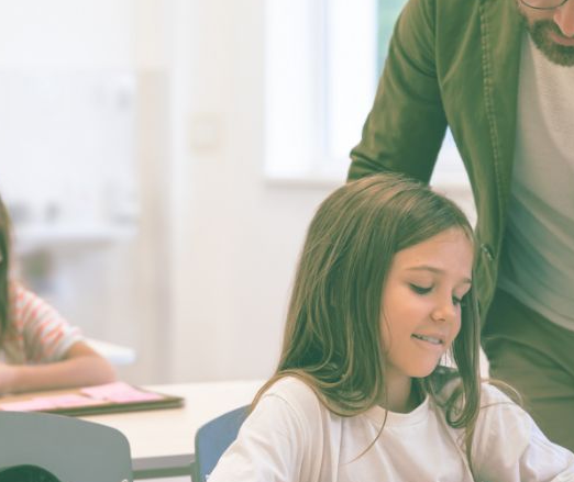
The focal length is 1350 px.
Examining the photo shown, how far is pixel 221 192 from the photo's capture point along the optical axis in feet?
19.5

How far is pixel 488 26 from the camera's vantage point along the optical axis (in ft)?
5.86

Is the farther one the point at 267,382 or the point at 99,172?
the point at 99,172

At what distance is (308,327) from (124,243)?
166 inches

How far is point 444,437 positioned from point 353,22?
4225mm

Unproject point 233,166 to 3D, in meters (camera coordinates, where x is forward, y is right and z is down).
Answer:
(5.84, -0.23, -0.32)

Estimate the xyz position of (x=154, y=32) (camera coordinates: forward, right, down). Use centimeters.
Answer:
(622, -61, -96)

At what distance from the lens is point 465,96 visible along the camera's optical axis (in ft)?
5.93

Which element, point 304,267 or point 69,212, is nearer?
point 304,267

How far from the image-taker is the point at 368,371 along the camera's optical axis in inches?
61.1

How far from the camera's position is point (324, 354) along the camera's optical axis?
1.58m

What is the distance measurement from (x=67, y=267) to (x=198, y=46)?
1178 millimetres

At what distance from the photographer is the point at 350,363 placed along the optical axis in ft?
5.08

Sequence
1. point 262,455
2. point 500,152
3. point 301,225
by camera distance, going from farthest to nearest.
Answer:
point 301,225, point 500,152, point 262,455

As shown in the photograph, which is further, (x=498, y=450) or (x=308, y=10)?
(x=308, y=10)

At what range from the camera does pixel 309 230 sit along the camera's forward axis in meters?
1.65

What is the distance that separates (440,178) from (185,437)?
2.92 meters

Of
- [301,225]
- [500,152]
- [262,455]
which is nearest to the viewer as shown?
[262,455]

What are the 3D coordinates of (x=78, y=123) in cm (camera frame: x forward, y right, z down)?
(560, -86, -49)

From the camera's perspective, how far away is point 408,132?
1906 millimetres

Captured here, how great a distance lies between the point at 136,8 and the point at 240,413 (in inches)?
186

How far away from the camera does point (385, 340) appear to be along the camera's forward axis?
156 centimetres

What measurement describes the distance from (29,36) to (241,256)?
4.57 ft
